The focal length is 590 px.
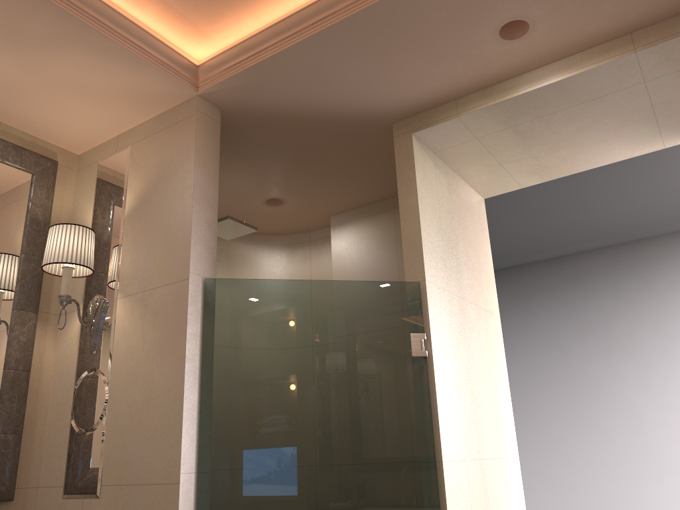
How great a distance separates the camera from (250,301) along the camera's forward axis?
5.69 meters

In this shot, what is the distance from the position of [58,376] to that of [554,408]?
11.5ft

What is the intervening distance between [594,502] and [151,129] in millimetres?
3803

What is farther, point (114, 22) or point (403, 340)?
point (403, 340)

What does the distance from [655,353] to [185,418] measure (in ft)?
11.6

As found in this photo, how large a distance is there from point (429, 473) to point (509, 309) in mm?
1498

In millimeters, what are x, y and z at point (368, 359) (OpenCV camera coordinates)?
(268, 994, 5594)

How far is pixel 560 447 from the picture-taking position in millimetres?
4323

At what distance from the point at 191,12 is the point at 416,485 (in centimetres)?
433

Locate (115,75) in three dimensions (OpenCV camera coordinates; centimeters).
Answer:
(-79, -63, 208)

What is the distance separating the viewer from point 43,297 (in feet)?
7.58

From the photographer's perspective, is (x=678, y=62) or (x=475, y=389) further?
(x=475, y=389)

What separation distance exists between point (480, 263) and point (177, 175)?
1.42 metres

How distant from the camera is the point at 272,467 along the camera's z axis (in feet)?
16.6

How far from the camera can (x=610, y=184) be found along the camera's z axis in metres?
3.45

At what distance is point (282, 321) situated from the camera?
18.8ft

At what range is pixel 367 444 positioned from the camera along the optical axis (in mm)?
5226

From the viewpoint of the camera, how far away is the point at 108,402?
2.04 metres

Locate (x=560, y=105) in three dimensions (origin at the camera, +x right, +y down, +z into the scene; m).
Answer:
(0.84, -0.57, 2.23)

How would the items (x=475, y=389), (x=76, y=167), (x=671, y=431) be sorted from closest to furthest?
(x=475, y=389) → (x=76, y=167) → (x=671, y=431)

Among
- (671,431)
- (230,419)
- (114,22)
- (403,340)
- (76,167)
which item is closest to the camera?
(114,22)

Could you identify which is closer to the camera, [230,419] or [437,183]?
[437,183]

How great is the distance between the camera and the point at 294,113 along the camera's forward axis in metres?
2.35
